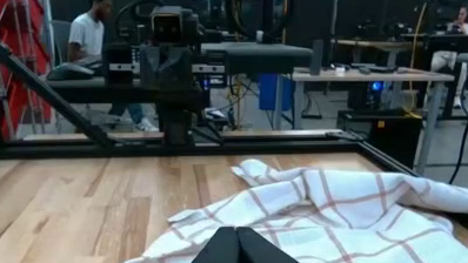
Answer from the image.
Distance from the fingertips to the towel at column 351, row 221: 41.5 centimeters.
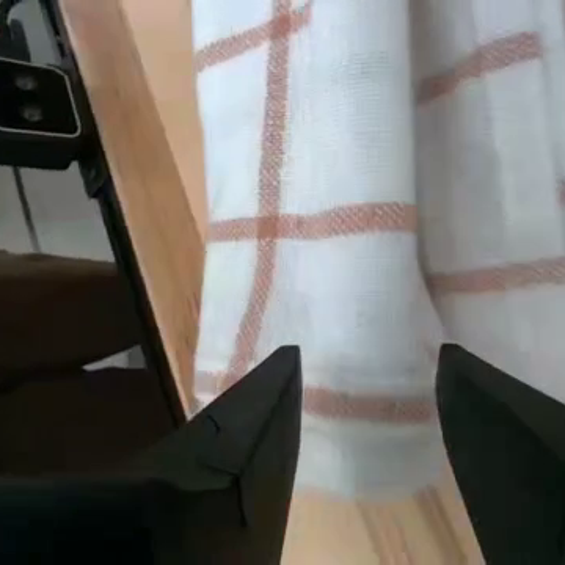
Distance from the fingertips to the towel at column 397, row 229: 3.9 centimeters.
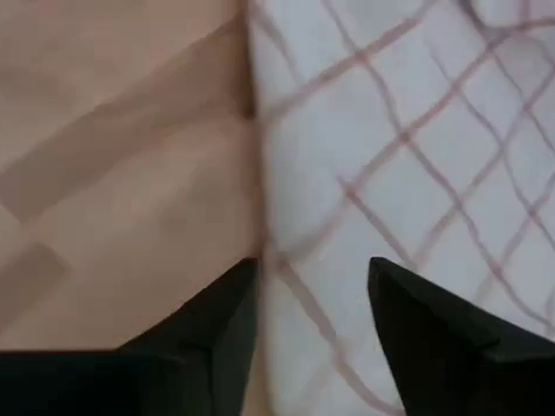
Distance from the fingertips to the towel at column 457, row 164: 17.3 centimeters.
